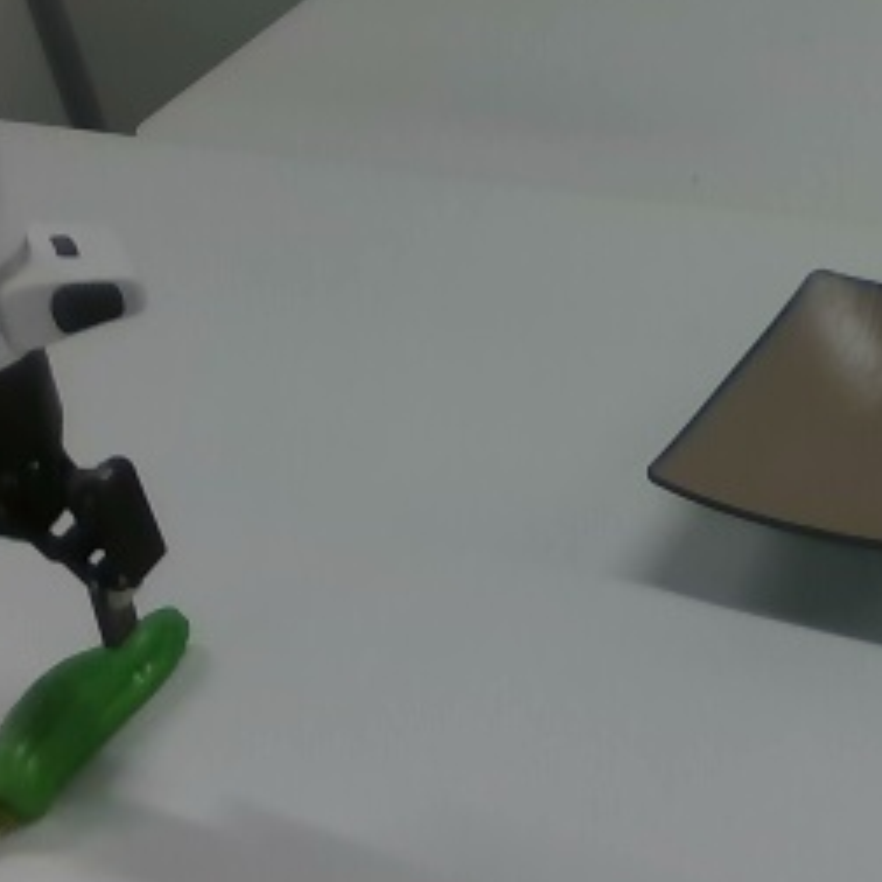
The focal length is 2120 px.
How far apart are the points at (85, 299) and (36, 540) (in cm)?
12.9
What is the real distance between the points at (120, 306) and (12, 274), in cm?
5.3
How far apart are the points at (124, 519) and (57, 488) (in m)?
0.034
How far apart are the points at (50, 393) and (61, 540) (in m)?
0.072
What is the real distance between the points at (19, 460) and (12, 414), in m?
0.024
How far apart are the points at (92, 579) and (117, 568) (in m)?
0.019
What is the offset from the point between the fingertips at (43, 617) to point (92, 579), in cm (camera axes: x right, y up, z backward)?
3.8, 2.6, 5.1
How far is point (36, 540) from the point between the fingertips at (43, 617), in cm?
7.5
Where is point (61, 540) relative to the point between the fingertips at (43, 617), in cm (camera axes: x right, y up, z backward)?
2.4, 4.5, 5.8
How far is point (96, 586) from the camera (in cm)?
102.4
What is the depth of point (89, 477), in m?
0.997
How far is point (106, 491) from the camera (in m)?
0.994
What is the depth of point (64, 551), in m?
1.014
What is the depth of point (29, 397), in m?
0.983
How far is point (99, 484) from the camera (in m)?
0.993
